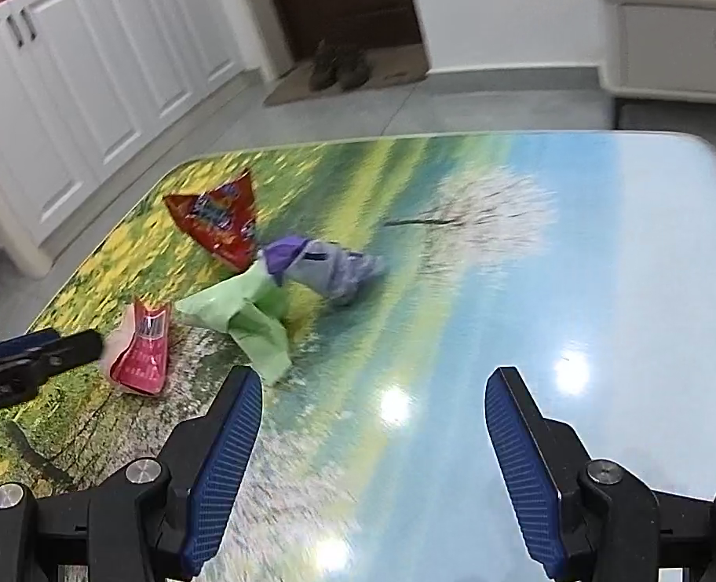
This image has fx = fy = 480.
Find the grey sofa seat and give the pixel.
Not in frame
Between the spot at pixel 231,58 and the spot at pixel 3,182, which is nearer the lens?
The spot at pixel 3,182
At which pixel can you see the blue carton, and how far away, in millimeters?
Not visible
